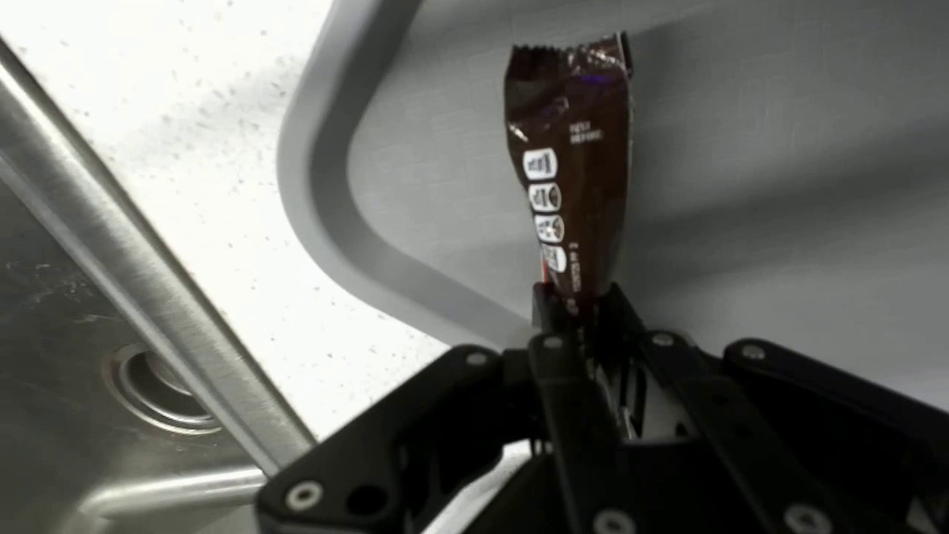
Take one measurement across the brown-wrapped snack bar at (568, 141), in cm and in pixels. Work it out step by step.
Physical size ≈ 6.8 cm
Edge pixels: (567, 48), (572, 312)
Apparent size = √((572 - 567)² + (312 - 48)²) = 264 px
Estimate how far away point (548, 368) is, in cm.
11.5
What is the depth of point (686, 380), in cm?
10.5
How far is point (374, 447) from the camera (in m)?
0.094
